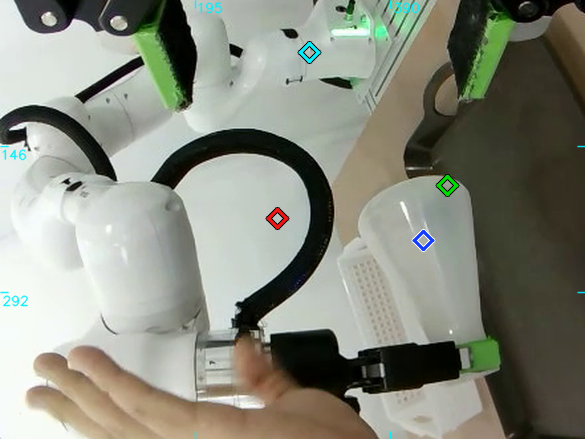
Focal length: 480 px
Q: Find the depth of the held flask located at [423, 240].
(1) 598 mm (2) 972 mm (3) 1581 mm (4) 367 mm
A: 4
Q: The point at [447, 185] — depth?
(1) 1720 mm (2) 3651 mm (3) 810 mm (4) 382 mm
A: 4
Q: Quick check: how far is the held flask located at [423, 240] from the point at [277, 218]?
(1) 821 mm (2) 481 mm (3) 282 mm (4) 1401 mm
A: 4
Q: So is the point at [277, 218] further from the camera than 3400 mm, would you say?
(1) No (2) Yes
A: 1
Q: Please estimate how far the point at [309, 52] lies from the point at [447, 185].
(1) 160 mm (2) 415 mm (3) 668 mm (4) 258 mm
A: 3
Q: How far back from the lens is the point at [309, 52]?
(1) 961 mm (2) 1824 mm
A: 1
